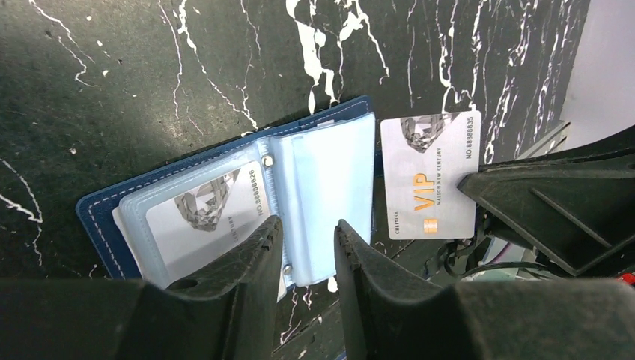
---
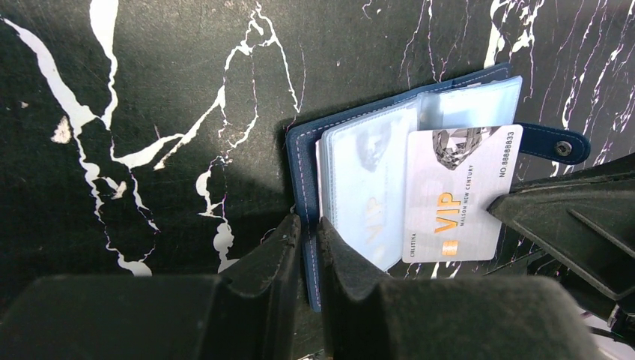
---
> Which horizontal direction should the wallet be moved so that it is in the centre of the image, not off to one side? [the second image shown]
left
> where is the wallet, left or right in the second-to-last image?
left
